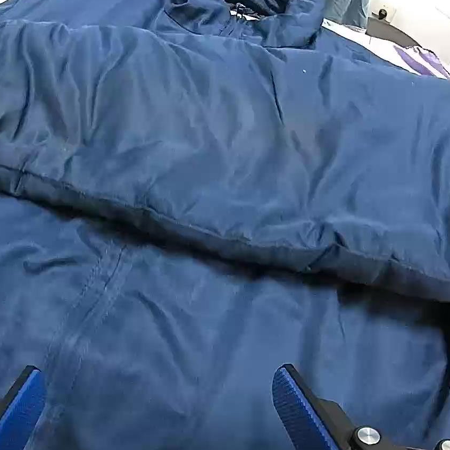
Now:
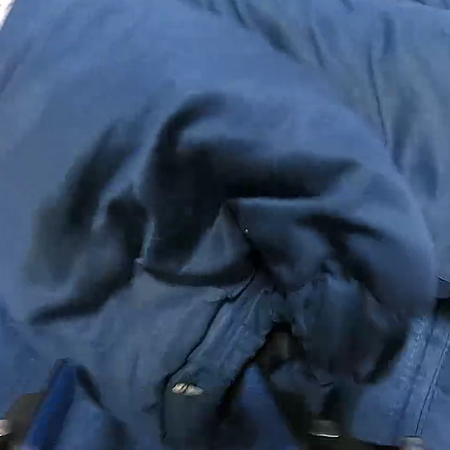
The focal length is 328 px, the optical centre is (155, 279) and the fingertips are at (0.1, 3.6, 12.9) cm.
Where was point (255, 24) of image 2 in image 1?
[27, 55]
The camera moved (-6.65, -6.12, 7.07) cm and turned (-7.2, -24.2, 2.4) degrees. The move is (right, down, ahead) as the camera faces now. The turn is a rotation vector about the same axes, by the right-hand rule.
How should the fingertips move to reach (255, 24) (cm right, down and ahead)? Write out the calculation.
In image 1: (27, 55)
Lens distortion: too large to triangulate
Depth by eye: about 11.0 cm
Right of the camera: about 4.5 cm
Down from the camera: about -11.6 cm
Offset = (right, down, depth) - fingertips = (4.5, -11.6, 11.0) - (0.1, 3.6, 12.9) = (4.4, -15.2, -1.9) cm
Between the fingers? no
